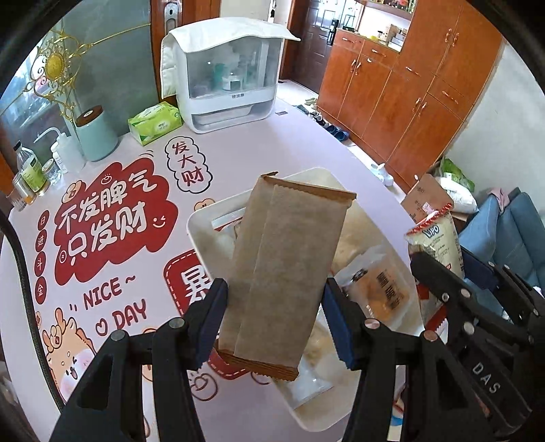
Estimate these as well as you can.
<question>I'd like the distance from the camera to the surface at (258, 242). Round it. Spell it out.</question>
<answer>four inches</answer>
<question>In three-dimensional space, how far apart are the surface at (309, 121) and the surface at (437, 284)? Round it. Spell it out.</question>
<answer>twenty-three inches</answer>
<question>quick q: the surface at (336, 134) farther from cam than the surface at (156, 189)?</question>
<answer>yes</answer>
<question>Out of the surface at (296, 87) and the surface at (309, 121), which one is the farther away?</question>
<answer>the surface at (296, 87)</answer>
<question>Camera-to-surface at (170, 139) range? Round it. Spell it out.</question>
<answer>seventeen inches</answer>
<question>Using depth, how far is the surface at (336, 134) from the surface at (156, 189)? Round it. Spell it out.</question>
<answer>seventy inches</answer>
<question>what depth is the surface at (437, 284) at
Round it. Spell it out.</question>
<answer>three inches</answer>
